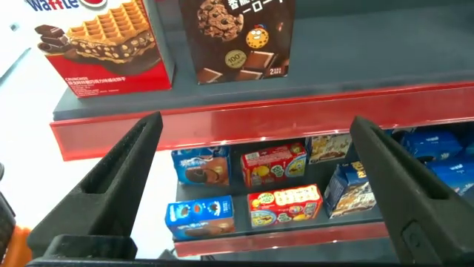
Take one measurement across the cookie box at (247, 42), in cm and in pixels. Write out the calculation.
Actual size ≈ 9.0 cm
Edges: (188, 42), (291, 42)
Size in pixels = 291 - 188 = 103 px
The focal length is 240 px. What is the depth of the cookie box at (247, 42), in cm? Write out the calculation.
Distance = focal length × actual size / size in pixels = 240 × 9.0 / 103 = 21.0 cm
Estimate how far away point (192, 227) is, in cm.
48.3
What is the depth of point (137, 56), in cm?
21.1
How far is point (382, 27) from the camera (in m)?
0.294
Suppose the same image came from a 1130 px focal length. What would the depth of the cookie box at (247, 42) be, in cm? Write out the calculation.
Distance = focal length × actual size / size in pixels = 1130 × 9.0 / 103 = 98.7 cm
